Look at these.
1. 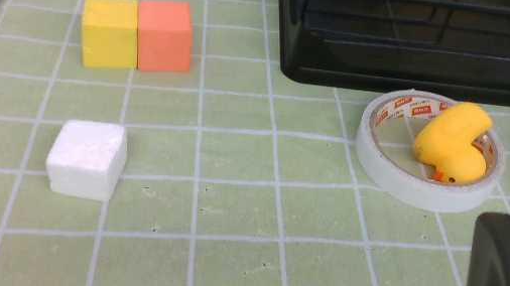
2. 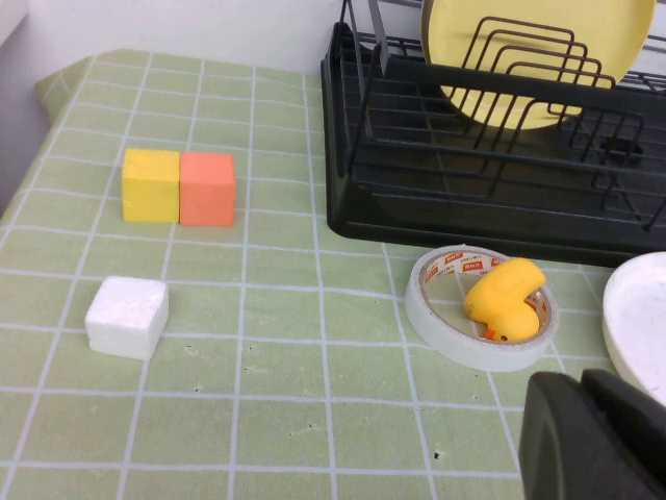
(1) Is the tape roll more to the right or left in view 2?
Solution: right
